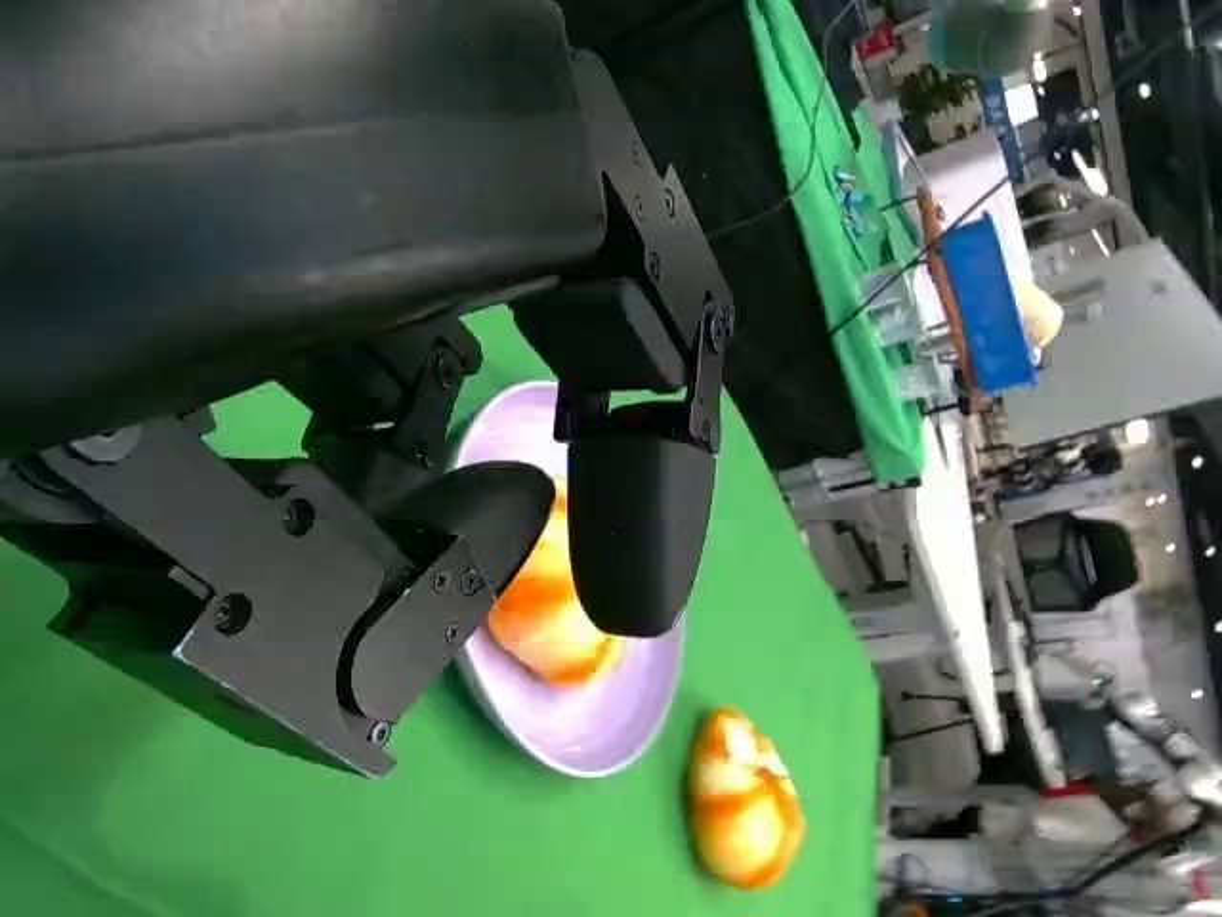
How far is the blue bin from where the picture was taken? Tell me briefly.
101.8 centimeters.

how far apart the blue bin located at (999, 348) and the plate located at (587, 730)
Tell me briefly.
approx 88.3 centimeters

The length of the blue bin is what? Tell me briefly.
I'd put the blue bin at 23.2 centimeters.

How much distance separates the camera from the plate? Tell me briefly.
That's 37.5 centimeters.

